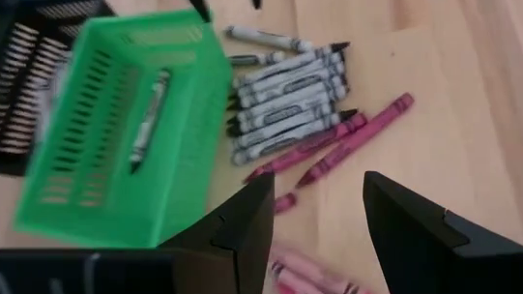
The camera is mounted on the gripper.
* **which closer to hand, the slatted green basket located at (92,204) or the grey crayon located at (296,62):** the grey crayon
* **Euclidean distance to the grey-white crayon located at (246,34) from fingertips:** 174 millimetres
